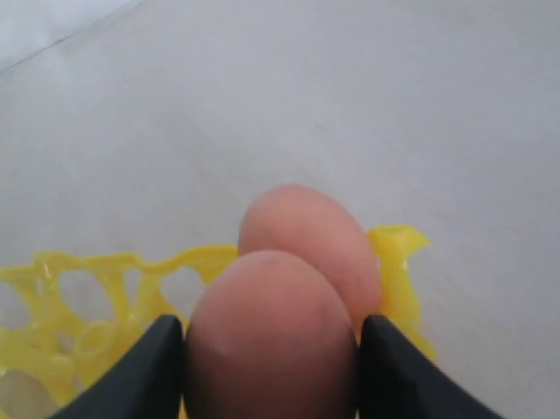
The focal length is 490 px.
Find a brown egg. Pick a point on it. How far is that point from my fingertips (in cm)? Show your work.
Where the fingertips would meet: pixel (273, 352), depth ≈ 12.0 cm
Brown egg: pixel (271, 388), depth ≈ 10.1 cm
Forward = object depth - fingertip depth = 10.1 - 12.0 = -1.9 cm
Right of the fingertips ≈ 0.0 cm
Down from the fingertips ≈ 0.2 cm
Straight-line distance = √(forward² + right² + down²) = √((-1.9)² + 0.0² + 0.2²) = 1.9 cm
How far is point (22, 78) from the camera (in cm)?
59.8
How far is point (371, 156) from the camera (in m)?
0.27
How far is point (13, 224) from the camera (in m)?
0.35
